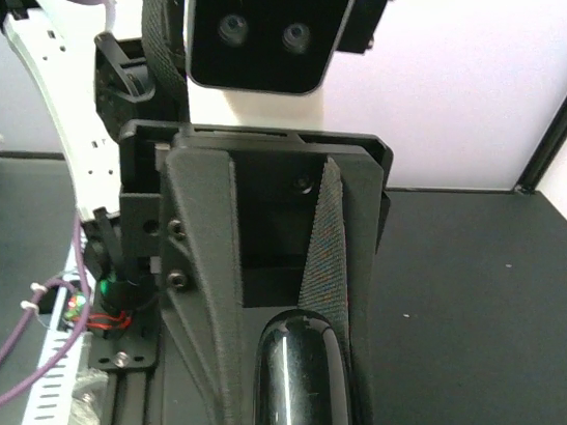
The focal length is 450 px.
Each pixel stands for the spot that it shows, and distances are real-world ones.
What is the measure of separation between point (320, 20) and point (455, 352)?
525 mm

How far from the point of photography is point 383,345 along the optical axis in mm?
548

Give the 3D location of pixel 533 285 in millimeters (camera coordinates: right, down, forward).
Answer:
(383, 112, 671)

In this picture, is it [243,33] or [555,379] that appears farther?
[555,379]

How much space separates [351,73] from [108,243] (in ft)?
1.571

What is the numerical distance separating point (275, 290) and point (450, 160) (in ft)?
2.600

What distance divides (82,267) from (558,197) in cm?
85.3

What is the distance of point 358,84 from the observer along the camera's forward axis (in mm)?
739

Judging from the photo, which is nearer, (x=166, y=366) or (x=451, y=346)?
(x=166, y=366)

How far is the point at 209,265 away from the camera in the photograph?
122mm

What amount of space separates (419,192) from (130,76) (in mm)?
657

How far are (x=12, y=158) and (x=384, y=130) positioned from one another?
62.1 cm

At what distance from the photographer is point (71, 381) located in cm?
45.7

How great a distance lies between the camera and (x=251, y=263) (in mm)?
155

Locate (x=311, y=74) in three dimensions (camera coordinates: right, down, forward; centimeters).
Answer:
(0.9, -4.4, 14.4)

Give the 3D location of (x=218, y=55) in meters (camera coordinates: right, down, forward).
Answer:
(-0.020, -0.047, 0.137)

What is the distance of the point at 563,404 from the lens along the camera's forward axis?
1.696 feet

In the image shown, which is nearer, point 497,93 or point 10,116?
point 10,116

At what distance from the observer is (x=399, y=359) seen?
1.755ft

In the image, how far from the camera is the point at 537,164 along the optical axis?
890 mm

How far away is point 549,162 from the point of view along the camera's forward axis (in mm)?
885

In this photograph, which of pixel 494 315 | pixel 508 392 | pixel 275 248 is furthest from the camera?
pixel 494 315

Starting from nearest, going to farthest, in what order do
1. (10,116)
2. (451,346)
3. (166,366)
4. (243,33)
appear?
1. (243,33)
2. (166,366)
3. (451,346)
4. (10,116)
